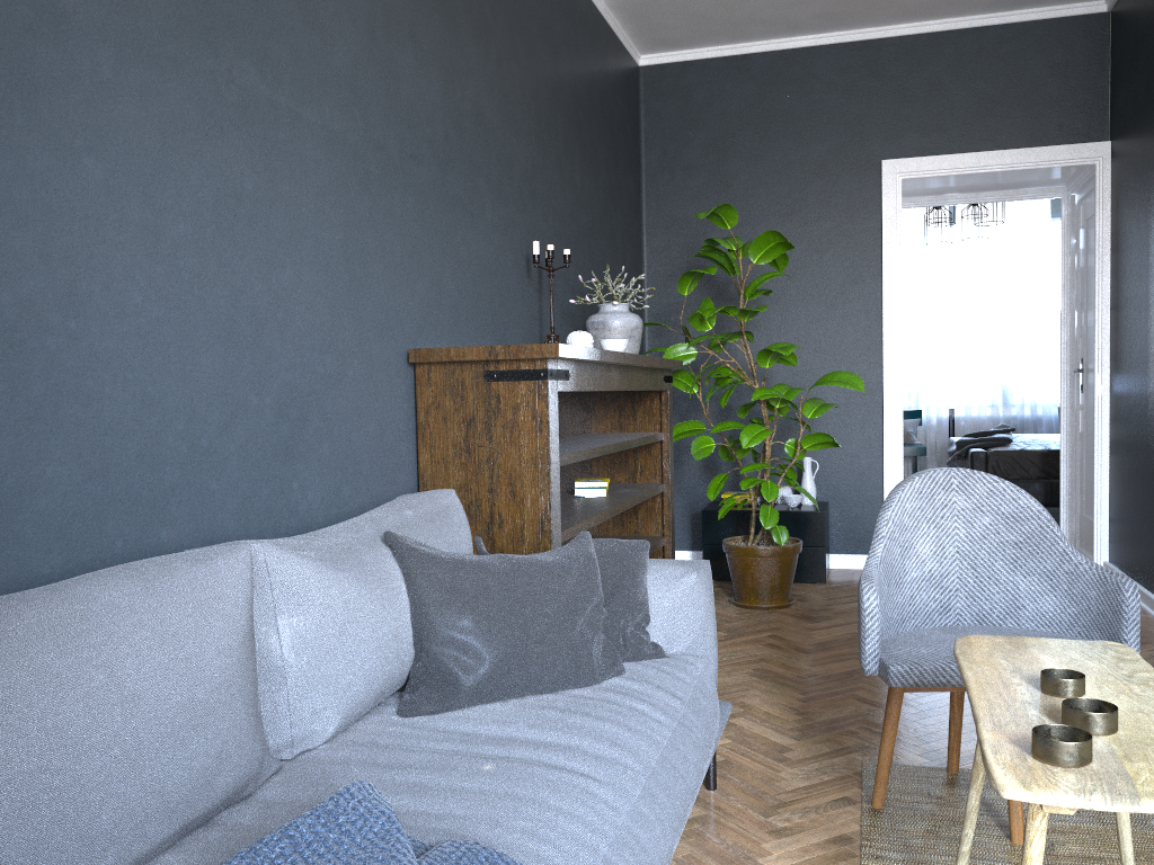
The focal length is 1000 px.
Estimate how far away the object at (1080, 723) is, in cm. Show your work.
Edge pixels: (1075, 670), (1075, 767)
Physical span ≈ 13.7 cm
Span in pixels = 767 - 670 = 97 px
Depth = focal length * physical span / span in pixels = 1000 * 13.7 / 97 = 141.2 cm
